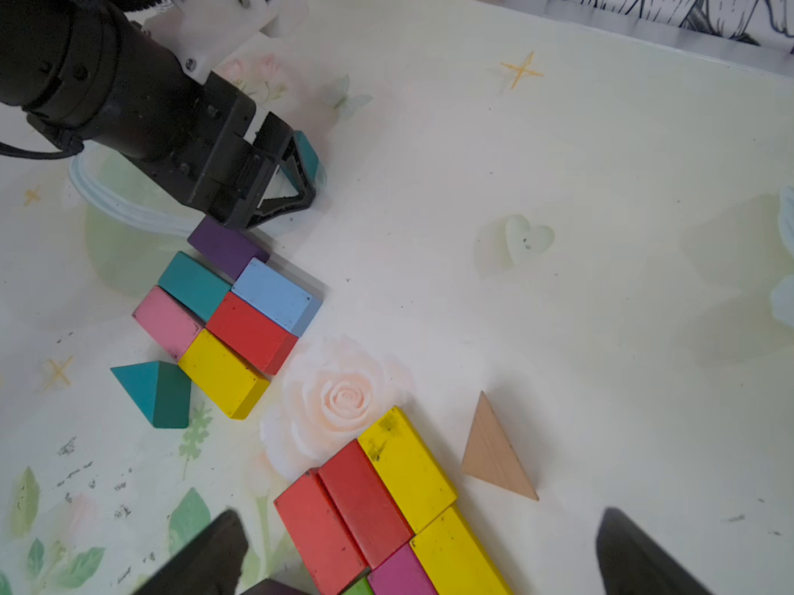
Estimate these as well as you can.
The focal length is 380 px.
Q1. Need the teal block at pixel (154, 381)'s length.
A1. 0.049 meters, roughly.

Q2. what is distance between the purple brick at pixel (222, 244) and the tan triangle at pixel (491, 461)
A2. Close to 0.236 meters.

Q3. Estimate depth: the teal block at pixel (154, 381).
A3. Close to 0.250 meters.

